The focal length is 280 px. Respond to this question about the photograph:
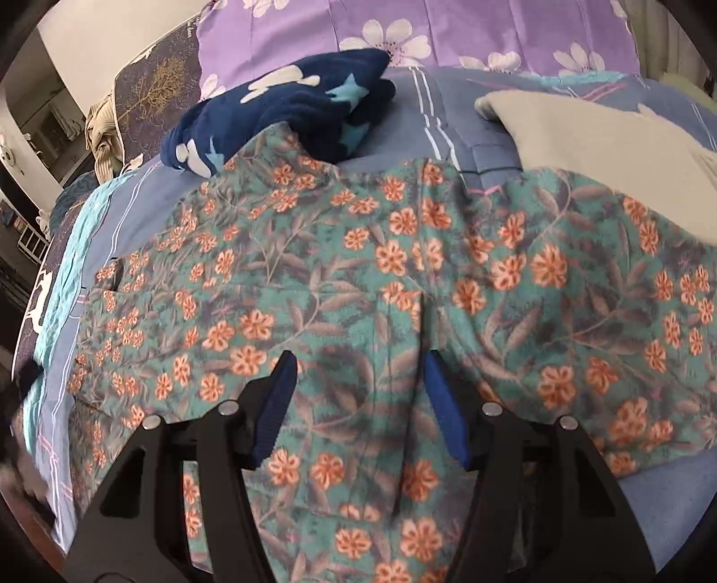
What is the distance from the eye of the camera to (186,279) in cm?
20.2

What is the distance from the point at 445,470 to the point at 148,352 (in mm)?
230

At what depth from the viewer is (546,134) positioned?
0.380ft

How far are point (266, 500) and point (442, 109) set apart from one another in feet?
1.384

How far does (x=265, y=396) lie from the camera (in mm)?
84

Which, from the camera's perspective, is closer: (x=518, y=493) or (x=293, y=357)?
(x=518, y=493)

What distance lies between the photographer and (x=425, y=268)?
0.439 ft

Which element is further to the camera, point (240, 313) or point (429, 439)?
point (240, 313)

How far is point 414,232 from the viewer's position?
0.510 ft

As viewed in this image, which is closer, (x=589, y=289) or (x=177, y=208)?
(x=589, y=289)

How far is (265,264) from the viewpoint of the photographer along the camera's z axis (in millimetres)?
178

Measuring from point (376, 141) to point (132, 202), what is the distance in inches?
22.22

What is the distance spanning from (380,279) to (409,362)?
5.0cm

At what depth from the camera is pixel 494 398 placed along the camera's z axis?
0.309 ft

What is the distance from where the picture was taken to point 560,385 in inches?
3.32

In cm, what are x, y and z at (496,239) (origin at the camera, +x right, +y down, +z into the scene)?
(7.1, -2.4, 12.8)

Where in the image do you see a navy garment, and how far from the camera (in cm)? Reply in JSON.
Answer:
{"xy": [291, 112], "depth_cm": 20.7}

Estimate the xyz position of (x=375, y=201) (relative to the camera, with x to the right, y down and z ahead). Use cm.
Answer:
(1.2, -5.7, 18.1)
